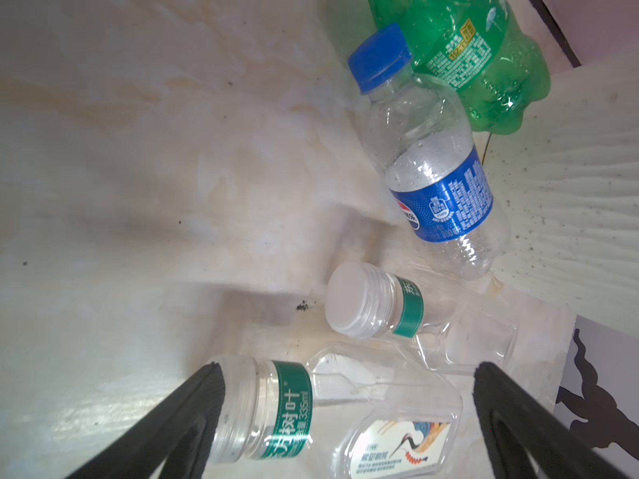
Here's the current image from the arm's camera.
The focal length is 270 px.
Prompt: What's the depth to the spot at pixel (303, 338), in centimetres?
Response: Around 18.3cm.

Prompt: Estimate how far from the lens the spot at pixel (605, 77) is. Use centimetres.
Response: The camera is 17.5cm from the spot at pixel (605, 77).

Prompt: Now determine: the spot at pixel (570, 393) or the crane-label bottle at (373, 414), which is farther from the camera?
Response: That would be the spot at pixel (570, 393).

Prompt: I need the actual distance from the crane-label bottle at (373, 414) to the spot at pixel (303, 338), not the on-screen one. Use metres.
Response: Straight line: 0.060m.

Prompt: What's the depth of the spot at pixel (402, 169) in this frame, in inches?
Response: The spot at pixel (402, 169) sits about 5.5in away.

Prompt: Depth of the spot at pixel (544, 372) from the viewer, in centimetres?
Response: The spot at pixel (544, 372) sits about 41.8cm away.

